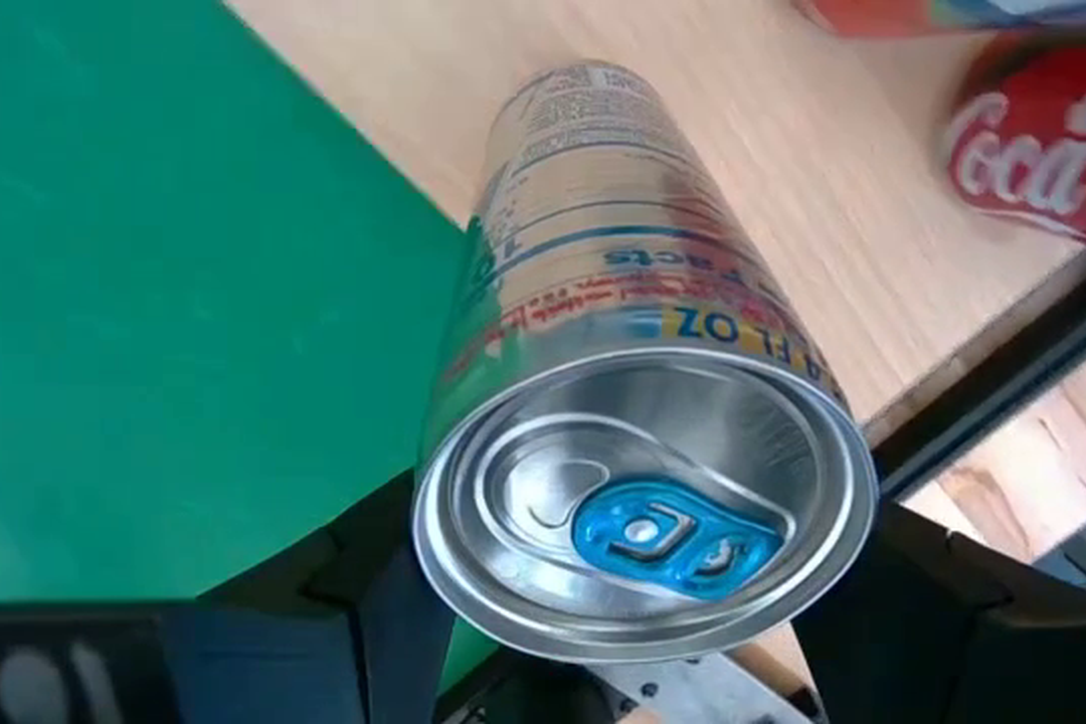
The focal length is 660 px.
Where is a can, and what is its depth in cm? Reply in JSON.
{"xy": [644, 499], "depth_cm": 7.1}
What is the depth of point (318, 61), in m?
0.187
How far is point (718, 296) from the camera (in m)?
0.070
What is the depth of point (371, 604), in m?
0.065
